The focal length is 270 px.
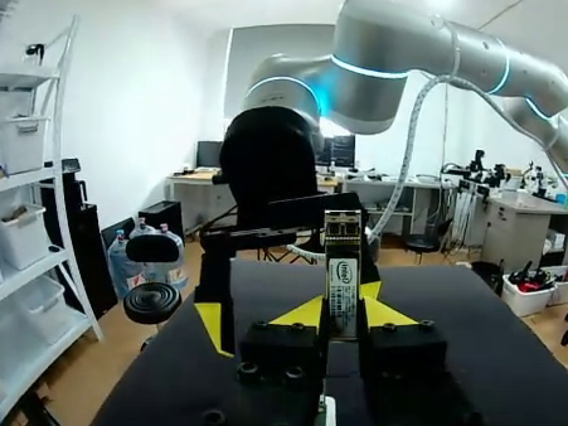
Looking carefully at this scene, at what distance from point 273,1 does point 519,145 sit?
337.2cm

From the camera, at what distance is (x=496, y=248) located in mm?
1524

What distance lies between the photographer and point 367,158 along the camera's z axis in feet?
9.288

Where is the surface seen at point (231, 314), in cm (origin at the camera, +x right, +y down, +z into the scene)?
(-3.9, 7.0, 17.3)

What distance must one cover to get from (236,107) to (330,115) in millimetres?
3135

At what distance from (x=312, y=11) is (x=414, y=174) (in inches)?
87.96

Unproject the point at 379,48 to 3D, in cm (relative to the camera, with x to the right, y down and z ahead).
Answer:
(9.1, -17.0, 22.2)

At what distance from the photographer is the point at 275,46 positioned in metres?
2.826

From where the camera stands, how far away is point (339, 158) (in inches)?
109.26

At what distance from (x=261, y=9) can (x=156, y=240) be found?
2.585 metres

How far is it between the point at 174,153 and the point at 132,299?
2107mm

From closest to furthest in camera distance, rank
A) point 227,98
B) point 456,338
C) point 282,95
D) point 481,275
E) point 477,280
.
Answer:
point 282,95 < point 456,338 < point 477,280 < point 481,275 < point 227,98

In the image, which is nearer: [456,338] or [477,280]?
[456,338]

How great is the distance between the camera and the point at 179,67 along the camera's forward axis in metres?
2.596

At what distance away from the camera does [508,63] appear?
224 millimetres

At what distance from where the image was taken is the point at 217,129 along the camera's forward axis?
3256 mm

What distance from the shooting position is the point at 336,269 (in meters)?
0.111

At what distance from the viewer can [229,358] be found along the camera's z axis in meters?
0.366

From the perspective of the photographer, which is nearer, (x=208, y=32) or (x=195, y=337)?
(x=195, y=337)

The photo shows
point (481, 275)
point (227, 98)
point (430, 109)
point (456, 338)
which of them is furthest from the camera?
point (227, 98)

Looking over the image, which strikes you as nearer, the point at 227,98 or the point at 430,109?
the point at 430,109

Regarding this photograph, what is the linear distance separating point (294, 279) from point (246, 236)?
434 millimetres

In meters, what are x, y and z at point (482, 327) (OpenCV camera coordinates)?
(0.354, 0.225, 0.357)
